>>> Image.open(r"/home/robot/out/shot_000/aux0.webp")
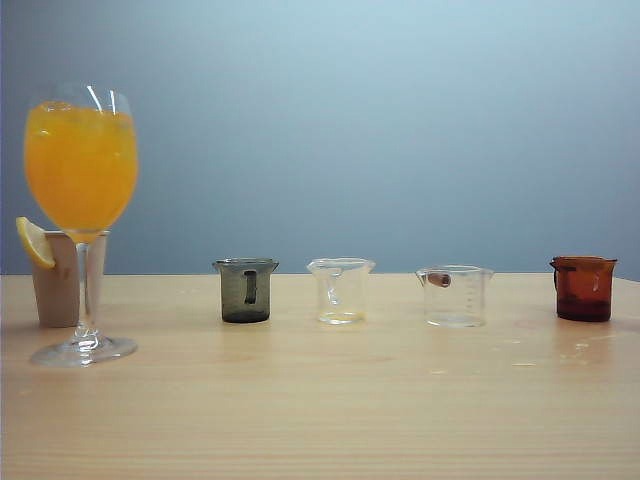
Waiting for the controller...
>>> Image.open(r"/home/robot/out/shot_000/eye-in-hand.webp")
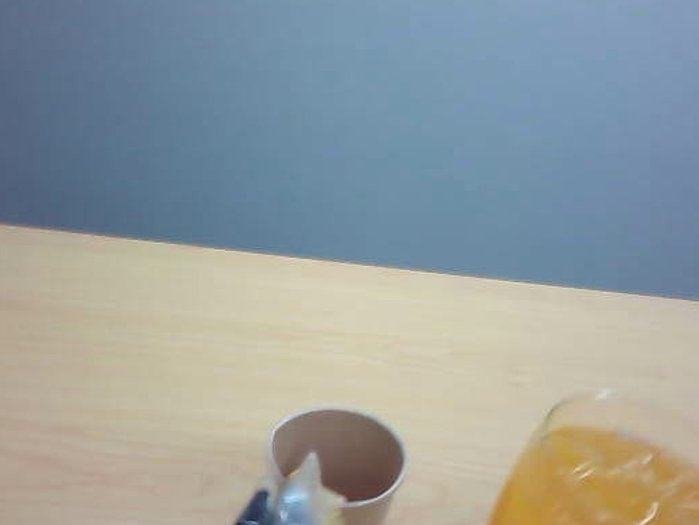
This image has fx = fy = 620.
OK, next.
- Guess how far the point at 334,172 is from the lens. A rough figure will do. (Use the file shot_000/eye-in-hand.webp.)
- 73 centimetres
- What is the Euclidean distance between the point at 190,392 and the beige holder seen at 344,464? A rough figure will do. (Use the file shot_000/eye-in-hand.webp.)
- 18 centimetres
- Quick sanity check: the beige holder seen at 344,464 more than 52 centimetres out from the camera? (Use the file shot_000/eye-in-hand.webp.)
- no
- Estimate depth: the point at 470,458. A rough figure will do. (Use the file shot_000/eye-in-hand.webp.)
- 48 centimetres
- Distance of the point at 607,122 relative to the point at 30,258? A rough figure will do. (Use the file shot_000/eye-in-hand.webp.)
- 66 centimetres
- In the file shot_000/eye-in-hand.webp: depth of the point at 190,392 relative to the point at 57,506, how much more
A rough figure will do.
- 12 centimetres
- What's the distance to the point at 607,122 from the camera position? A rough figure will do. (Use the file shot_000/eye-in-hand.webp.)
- 71 centimetres
